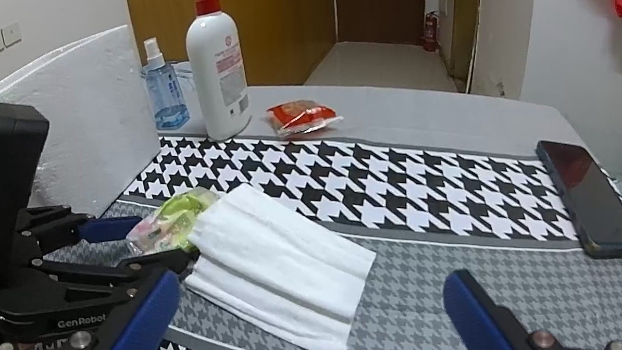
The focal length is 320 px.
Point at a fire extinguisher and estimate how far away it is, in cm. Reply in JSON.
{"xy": [433, 23], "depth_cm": 301.5}
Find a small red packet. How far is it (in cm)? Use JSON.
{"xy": [299, 116], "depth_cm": 34.0}
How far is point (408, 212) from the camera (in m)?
0.247
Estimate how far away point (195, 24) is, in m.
0.294
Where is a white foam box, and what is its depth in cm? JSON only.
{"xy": [88, 86], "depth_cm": 23.7}
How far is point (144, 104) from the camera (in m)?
0.318
